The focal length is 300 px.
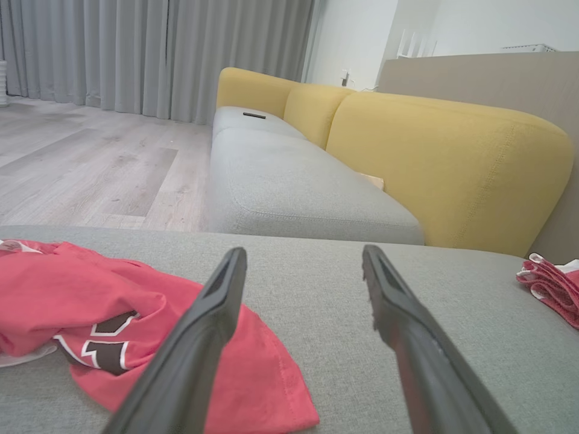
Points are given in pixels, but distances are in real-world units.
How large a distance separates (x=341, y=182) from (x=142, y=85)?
3.269m

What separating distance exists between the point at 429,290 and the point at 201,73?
3652 mm

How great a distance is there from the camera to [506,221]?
769mm

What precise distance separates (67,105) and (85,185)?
2.428 m

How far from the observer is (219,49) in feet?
10.969

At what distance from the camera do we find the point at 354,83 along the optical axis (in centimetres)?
218.9

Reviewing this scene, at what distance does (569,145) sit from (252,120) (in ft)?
5.093

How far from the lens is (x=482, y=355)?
29.5 cm

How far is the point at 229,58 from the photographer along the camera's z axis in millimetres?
3403

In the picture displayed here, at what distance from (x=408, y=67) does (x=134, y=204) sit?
156.2cm

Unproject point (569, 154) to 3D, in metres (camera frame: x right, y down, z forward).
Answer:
(0.738, -0.167, 0.729)

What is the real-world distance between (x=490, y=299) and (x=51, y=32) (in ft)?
13.587

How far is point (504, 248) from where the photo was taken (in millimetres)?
812

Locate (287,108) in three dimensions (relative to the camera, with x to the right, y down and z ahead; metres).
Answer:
(-0.015, -0.990, 2.745)

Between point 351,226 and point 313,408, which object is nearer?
point 313,408

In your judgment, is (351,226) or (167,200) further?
(167,200)

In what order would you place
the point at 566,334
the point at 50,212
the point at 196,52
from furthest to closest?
the point at 196,52, the point at 50,212, the point at 566,334

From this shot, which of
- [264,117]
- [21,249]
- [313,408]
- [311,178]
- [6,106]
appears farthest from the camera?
[6,106]

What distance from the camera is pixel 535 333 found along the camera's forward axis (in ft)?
1.155

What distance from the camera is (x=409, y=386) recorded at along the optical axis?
0.067m

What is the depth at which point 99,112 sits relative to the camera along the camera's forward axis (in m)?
3.110

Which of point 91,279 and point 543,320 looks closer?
point 91,279

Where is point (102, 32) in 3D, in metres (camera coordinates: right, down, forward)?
(-1.879, -1.854, 3.027)
